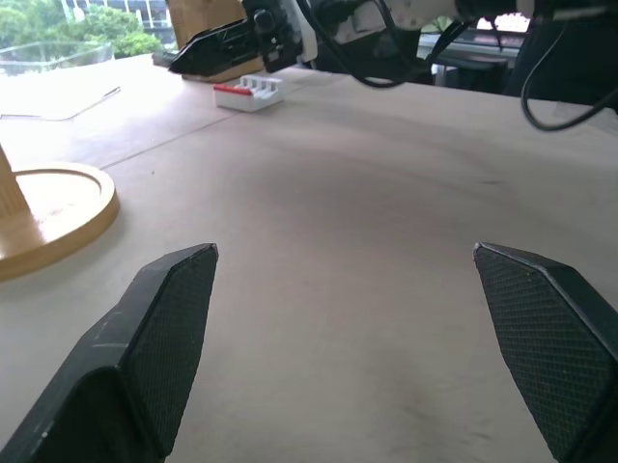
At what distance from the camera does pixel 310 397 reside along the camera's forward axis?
0.139m

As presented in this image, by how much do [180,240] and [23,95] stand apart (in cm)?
33.9

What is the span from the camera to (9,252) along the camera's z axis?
0.632 ft

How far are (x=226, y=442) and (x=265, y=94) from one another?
374 mm

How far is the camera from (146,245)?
0.220 m

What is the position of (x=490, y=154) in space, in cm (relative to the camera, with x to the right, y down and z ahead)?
(16.3, -7.0, 34.0)

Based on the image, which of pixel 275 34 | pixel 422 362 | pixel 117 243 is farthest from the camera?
pixel 275 34

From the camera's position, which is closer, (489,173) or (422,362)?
(422,362)

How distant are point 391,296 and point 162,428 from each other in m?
0.135

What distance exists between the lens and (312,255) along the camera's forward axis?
0.694 ft

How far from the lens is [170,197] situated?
0.266m

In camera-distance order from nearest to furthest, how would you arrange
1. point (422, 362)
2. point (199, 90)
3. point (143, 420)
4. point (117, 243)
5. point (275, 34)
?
point (143, 420) < point (422, 362) < point (117, 243) < point (275, 34) < point (199, 90)

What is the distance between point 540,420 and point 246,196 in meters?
0.223

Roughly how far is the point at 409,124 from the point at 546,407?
0.370 metres

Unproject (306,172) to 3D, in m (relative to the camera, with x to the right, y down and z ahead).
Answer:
(-0.002, -0.048, 0.303)

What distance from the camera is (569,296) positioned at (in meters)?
0.067

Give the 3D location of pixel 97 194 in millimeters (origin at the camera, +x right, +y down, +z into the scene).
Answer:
(-137, -25, 244)

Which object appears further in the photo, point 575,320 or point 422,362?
point 422,362

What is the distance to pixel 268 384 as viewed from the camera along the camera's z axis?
0.143 m

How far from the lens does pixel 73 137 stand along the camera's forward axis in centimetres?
36.1

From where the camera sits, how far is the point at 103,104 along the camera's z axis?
459mm

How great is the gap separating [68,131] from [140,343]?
39.6 centimetres

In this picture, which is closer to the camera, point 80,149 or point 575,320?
point 575,320
